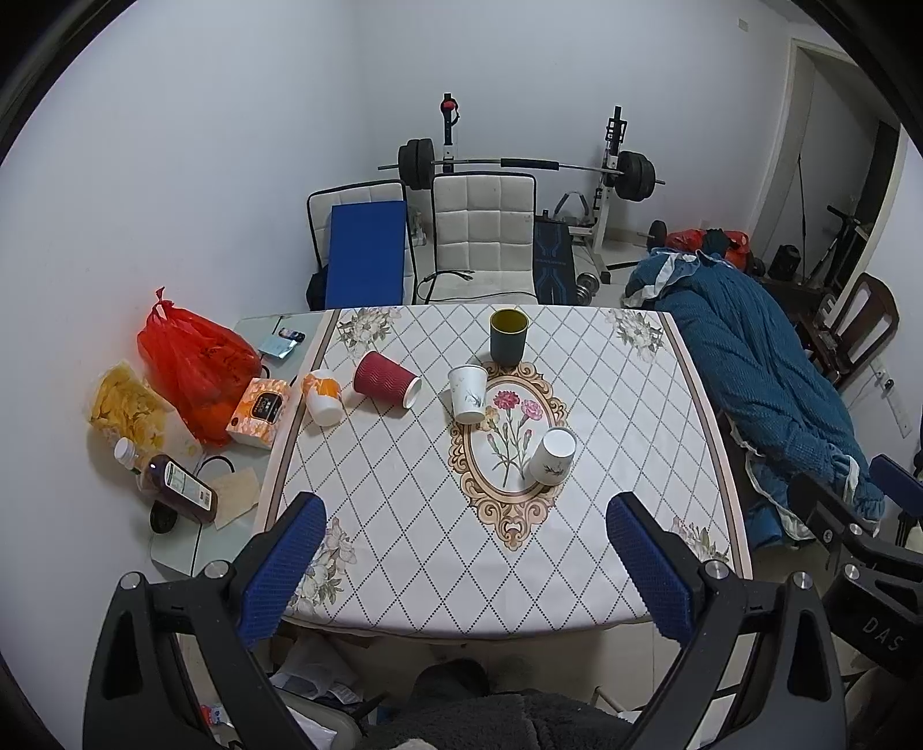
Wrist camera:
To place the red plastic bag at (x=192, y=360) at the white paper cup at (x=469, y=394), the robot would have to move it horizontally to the right in the image.
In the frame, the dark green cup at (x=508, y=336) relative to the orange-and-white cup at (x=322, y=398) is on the right.
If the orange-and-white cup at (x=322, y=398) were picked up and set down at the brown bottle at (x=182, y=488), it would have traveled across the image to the left.
